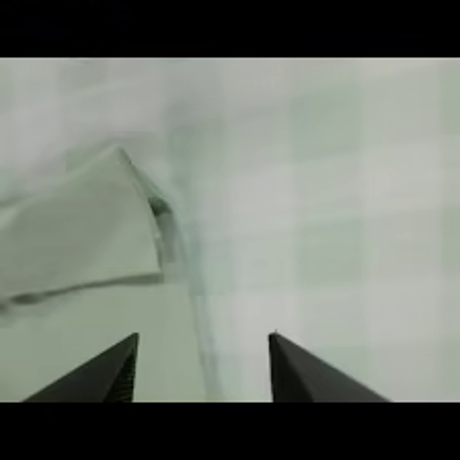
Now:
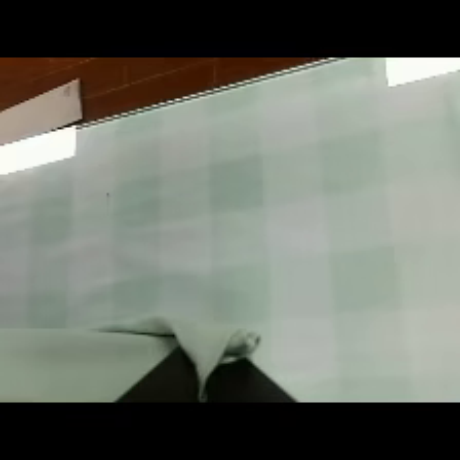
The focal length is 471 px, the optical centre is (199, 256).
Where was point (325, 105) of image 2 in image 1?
out of view
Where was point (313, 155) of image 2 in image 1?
out of view
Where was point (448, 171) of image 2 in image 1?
out of view
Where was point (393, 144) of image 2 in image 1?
out of view
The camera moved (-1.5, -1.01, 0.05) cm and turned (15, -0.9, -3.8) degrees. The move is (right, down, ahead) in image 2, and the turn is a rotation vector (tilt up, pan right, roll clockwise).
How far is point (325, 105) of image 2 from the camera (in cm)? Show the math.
In image 1: out of view, so can't triangulate
Depth by eye ≈ 32.5 cm
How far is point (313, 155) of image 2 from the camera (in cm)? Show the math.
In image 1: out of view, so can't triangulate
Depth by eye ≈ 31.8 cm
